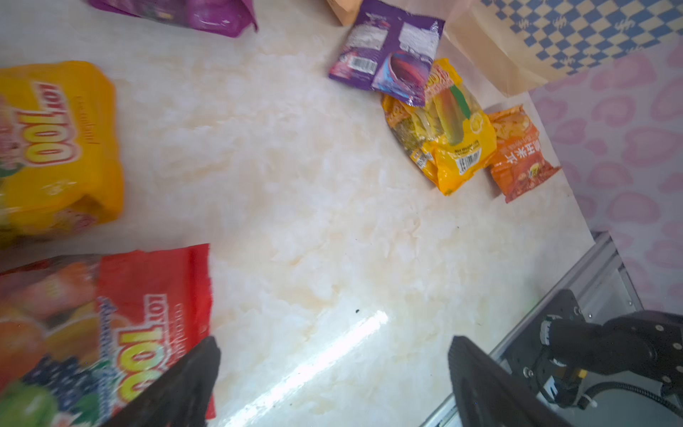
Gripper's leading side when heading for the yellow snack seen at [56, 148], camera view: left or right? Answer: Left.
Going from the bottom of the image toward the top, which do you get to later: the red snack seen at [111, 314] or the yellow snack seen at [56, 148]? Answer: The yellow snack.
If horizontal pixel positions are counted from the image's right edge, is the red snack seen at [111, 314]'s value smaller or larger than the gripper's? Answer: Larger.
